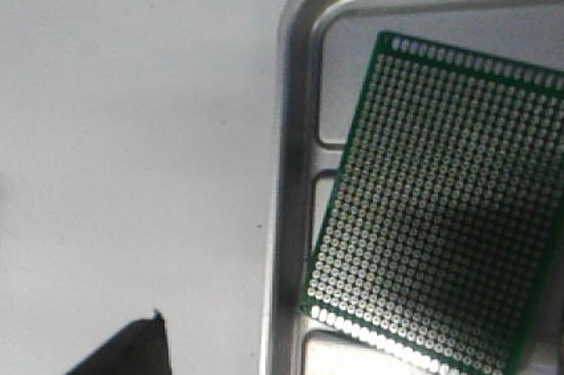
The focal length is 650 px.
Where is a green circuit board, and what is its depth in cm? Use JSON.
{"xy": [469, 149], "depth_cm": 16.5}
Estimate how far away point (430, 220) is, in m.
0.168
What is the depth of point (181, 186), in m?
0.205
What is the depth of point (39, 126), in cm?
23.0
